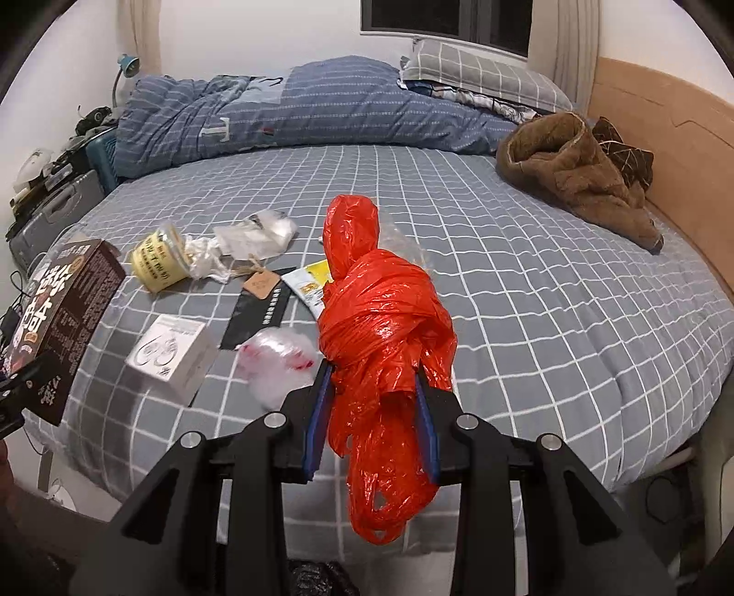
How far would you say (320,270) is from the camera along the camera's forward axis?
12.76 inches

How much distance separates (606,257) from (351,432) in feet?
1.699

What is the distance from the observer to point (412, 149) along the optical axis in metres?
0.790

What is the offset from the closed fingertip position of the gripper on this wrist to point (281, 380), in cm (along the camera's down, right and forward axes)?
(1.9, -6.3, 5.1)

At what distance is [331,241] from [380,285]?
4.3 cm

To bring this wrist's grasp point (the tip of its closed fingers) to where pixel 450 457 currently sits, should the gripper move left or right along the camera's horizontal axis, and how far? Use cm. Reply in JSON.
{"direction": "right", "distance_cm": 1.9}

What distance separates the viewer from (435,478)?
5.9 centimetres

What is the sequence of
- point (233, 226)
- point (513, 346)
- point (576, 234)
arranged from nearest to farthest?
point (513, 346) < point (233, 226) < point (576, 234)

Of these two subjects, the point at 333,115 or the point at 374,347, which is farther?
the point at 333,115

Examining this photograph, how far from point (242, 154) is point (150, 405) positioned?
2.874 ft

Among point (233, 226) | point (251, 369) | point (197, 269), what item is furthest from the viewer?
point (233, 226)

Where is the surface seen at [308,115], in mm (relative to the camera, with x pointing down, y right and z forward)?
(-557, -199, 711)

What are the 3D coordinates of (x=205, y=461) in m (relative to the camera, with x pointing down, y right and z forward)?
(0.044, -0.045, 0.057)

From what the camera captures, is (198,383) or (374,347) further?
(198,383)

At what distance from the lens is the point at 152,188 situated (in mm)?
633

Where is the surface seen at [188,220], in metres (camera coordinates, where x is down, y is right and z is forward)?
(-0.151, -0.358, 0.446)

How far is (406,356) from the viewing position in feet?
0.337

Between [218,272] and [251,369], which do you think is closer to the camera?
[251,369]

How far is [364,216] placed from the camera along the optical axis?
14.5 centimetres

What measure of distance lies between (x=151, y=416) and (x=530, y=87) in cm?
123.1

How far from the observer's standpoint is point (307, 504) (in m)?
0.156

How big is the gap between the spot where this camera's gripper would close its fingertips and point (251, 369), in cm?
11.6

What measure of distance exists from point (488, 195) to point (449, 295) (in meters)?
0.344

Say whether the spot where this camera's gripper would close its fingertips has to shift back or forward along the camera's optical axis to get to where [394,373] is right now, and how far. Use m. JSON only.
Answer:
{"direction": "back", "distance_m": 0.032}

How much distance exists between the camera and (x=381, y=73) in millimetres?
717

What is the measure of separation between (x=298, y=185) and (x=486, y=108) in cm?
70.5

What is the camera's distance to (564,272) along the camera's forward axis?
342 mm
